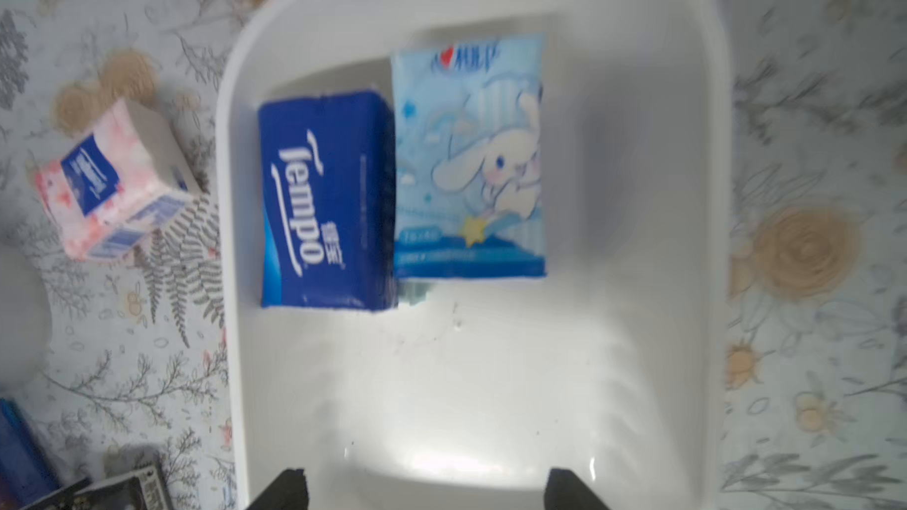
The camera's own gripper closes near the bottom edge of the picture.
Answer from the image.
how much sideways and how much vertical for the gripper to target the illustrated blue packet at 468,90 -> Go 1.2 cm right and 9.5 cm up.
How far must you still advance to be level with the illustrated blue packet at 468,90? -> 5.8 cm or so.
